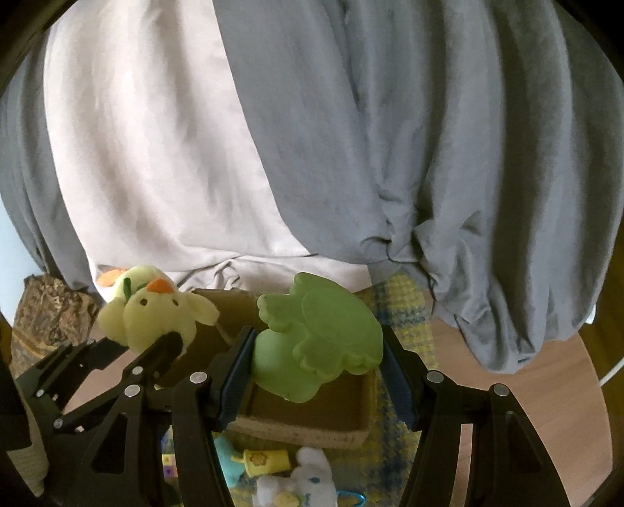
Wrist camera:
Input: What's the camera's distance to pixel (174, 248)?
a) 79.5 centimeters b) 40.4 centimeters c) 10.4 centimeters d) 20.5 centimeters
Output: b) 40.4 centimeters
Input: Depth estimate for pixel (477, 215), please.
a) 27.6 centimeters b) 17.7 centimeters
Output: a) 27.6 centimeters
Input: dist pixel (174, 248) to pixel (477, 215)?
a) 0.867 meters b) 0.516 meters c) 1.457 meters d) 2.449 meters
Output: b) 0.516 meters
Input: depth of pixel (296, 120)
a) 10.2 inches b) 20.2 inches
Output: a) 10.2 inches
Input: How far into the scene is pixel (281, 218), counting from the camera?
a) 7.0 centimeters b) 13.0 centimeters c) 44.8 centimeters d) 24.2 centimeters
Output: c) 44.8 centimeters
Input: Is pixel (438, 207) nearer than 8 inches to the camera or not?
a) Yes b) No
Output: b) No
